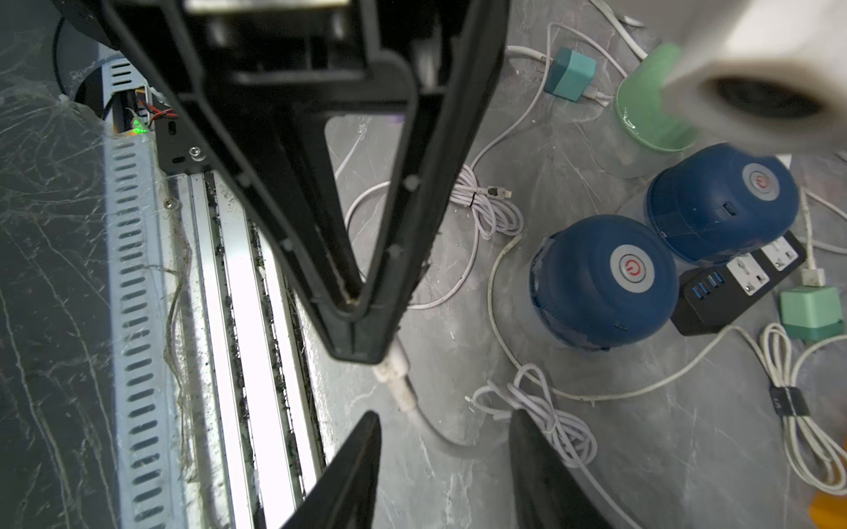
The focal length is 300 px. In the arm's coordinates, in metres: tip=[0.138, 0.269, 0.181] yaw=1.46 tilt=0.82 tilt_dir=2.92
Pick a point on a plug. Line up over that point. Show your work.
Plug: at (395, 369)
Going straight down, the gripper lands at: (414, 392)
Offset right in the picture ≈ -0.014 m
Offset up in the picture ≈ 0.017 m
Picture right, in the arm's axes = (cos(yaw), sin(yaw)) = (cos(1.46), sin(1.46)) = (0.111, 0.994)
Picture up, in the arm's axes = (-sin(yaw), cos(yaw)) = (-0.994, 0.111)
Move = offset right · picture right + offset up · picture up = -0.014 · (0.111, 0.994) + 0.017 · (-0.994, 0.111) = (-0.018, -0.012) m
New position = tip + move = (0.138, 0.269) + (-0.018, -0.012) = (0.120, 0.257) m
Length of the move = √((-0.018)² + (-0.012)²) = 0.022 m
Lined up to begin with (within 0.02 m)? 0.022 ≥ 0.02, so no
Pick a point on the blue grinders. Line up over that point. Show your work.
Blue grinders: at (605, 283)
Going straight down, the gripper lands at: (414, 392)
Offset right in the picture ≈ 0.109 m
Offset up in the picture ≈ 0.064 m
Picture right, in the arm's axes = (cos(yaw), sin(yaw)) = (cos(1.46), sin(1.46)) = (0.111, 0.994)
Picture up, in the arm's axes = (-sin(yaw), cos(yaw)) = (-0.994, 0.111)
Move = offset right · picture right + offset up · picture up = 0.109 · (0.111, 0.994) + 0.064 · (-0.994, 0.111) = (-0.052, 0.115) m
New position = tip + move = (0.138, 0.269) + (-0.052, 0.115) = (0.086, 0.384) m
Length of the move = √((-0.052)² + 0.115²) = 0.126 m
Lined up to begin with (within 0.02 m)? 0.126 ≥ 0.02, so no
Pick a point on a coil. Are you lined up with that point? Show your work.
Coil: at (543, 408)
Going straight down, the gripper lands at: (414, 392)
Offset right in the picture ≈ 0.115 m
Offset up in the picture ≈ -0.012 m
Picture right, in the arm's axes = (cos(yaw), sin(yaw)) = (cos(1.46), sin(1.46)) = (0.111, 0.994)
Picture up, in the arm's axes = (-sin(yaw), cos(yaw)) = (-0.994, 0.111)
Move = offset right · picture right + offset up · picture up = 0.115 · (0.111, 0.994) + (-0.012) · (-0.994, 0.111) = (0.025, 0.113) m
New position = tip + move = (0.138, 0.269) + (0.025, 0.113) = (0.163, 0.382) m
Length of the move = √(0.025² + 0.113²) = 0.116 m
Lined up (within 0.02 m)? 0.116 ≥ 0.02, so no
